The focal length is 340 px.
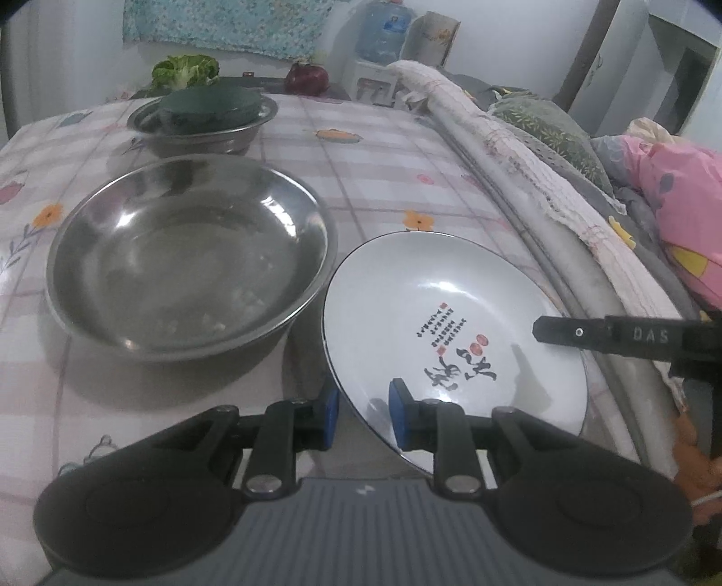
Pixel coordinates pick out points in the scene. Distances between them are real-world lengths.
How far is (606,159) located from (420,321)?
2.392 feet

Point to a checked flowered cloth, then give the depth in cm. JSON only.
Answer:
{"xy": [361, 157], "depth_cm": 37.7}

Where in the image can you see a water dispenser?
(384, 40)

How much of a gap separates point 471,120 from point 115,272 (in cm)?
55.4

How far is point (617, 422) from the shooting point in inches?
8.80

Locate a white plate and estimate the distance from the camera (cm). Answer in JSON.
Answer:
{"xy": [429, 288], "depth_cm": 23.1}

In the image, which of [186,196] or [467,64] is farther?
[467,64]

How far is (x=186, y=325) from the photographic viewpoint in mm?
176

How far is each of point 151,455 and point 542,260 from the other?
401 mm

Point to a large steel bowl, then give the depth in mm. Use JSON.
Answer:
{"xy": [189, 252], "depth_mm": 213}

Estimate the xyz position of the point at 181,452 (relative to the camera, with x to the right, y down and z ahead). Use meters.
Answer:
(-0.042, 0.034, 0.064)

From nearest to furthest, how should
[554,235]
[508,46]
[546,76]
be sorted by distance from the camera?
1. [554,235]
2. [508,46]
3. [546,76]

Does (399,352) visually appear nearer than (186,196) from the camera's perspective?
Yes

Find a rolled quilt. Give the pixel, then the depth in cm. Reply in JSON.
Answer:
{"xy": [518, 149], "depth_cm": 42.6}

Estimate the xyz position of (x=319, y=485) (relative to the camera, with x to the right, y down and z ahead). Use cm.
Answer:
(-0.9, 3.6, 6.1)

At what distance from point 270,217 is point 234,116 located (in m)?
0.130

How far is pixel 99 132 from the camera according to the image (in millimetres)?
303

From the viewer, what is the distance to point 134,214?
212 millimetres

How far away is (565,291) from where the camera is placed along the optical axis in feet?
1.064

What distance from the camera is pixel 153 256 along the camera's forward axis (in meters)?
0.201

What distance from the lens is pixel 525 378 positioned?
0.653 ft

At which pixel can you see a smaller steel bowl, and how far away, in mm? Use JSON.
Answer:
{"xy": [203, 131], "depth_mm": 259}

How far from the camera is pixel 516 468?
0.065 m
